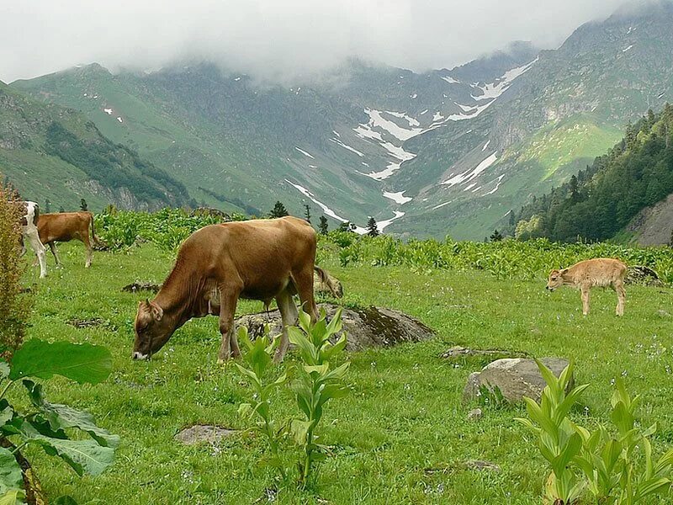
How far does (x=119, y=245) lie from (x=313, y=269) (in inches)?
753

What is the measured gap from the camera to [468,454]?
7.71m

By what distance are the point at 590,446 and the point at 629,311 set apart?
22.6 m

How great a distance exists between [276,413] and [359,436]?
55.5 inches

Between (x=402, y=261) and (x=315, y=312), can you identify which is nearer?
(x=315, y=312)

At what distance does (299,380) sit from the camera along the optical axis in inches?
225

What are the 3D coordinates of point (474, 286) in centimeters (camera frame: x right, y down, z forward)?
(638, 157, 2873)

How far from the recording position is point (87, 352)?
4164mm

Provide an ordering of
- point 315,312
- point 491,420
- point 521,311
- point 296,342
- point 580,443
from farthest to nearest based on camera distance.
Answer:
point 521,311 → point 315,312 → point 491,420 → point 296,342 → point 580,443

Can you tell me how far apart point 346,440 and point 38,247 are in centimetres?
1675

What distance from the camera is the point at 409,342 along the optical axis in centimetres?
1552

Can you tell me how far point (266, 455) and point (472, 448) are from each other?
8.68 feet

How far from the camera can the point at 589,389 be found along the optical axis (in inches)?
455

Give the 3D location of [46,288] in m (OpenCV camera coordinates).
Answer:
(-8.35, 1.03, 17.97)

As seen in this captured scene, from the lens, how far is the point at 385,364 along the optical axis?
13.2 metres

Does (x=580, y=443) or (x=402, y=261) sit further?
(x=402, y=261)

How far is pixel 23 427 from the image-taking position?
4219 mm

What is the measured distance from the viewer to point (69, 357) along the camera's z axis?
4.16 m

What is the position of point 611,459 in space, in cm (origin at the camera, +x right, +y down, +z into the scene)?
(184, 138, 417)

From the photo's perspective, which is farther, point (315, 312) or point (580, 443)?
point (315, 312)

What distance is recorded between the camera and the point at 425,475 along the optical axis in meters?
6.95

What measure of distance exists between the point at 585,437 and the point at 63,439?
11.6ft

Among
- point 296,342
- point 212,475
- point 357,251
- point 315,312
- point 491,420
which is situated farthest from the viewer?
point 357,251
